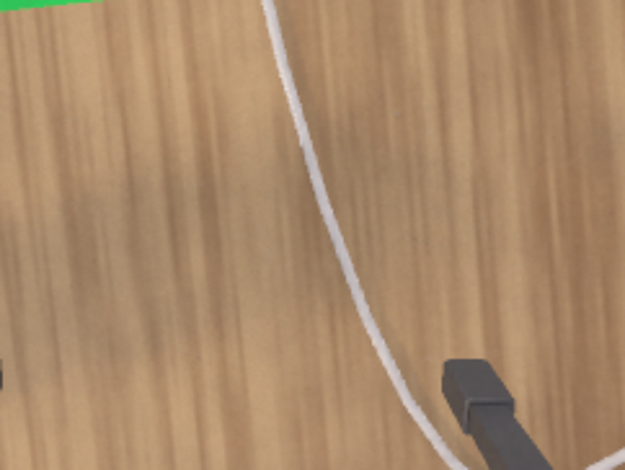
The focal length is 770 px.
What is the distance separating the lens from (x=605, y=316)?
0.24 meters

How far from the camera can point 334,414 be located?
0.24 meters

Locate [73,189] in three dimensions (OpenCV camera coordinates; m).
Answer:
(-0.073, -0.014, 0.229)

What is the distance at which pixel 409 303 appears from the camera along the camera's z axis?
0.24 meters

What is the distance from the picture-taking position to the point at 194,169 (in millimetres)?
230

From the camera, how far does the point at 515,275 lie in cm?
24.0

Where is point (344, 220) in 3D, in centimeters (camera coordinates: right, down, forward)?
(0.9, -0.5, 23.5)

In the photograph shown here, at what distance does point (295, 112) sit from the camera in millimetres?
226

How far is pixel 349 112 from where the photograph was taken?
230mm

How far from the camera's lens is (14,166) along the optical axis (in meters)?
0.23

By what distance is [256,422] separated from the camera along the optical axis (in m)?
0.24
